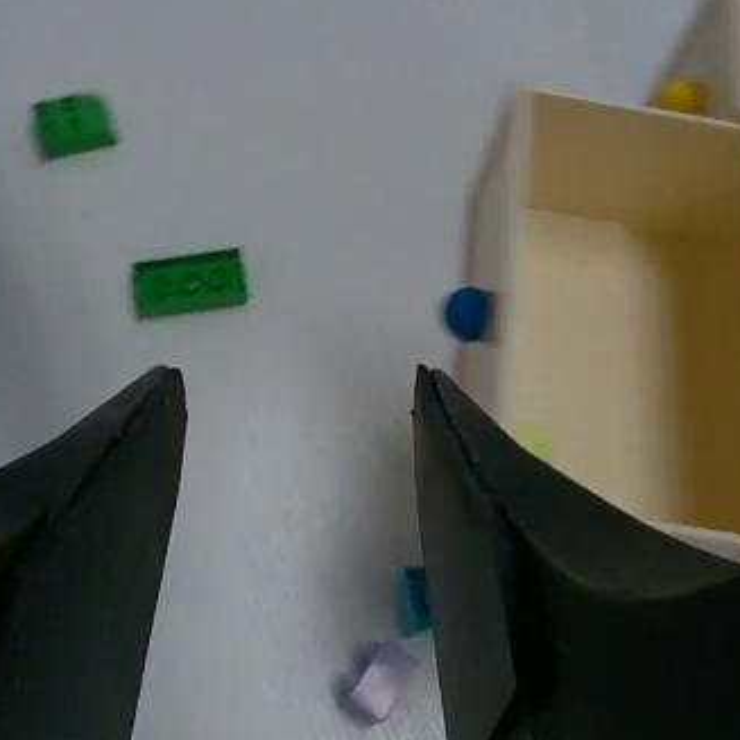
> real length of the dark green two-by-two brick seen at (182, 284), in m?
0.062 m
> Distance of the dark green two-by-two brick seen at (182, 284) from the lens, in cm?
50.9 cm
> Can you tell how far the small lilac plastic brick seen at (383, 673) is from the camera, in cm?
40.4 cm
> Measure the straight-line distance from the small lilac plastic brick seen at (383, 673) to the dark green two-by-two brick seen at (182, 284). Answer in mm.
235 mm
